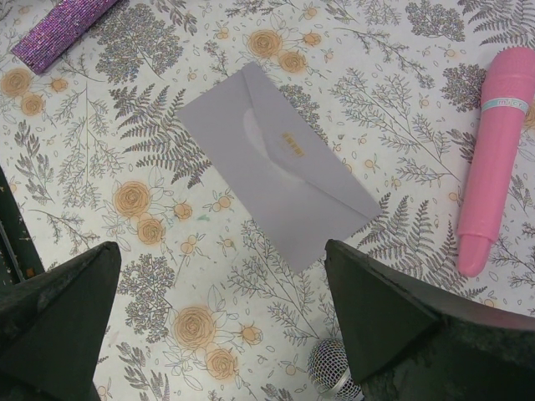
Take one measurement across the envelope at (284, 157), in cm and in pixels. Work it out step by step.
True size ≈ 10.8 cm
Edge pixels: (236, 194), (316, 134)
Size in pixels = √((316 − 236)² + (194 − 134)²) = 100 px
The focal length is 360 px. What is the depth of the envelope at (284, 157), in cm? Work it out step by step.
Distance = focal length × true size ÷ size in pixels = 360 × 10.8 ÷ 100 = 38.9 cm
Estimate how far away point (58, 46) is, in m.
0.420
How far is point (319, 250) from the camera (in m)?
0.357
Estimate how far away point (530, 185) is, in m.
0.359
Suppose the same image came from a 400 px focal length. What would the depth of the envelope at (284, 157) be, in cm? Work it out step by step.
Distance = focal length × true size ÷ size in pixels = 400 × 10.8 ÷ 100 = 43.2 cm
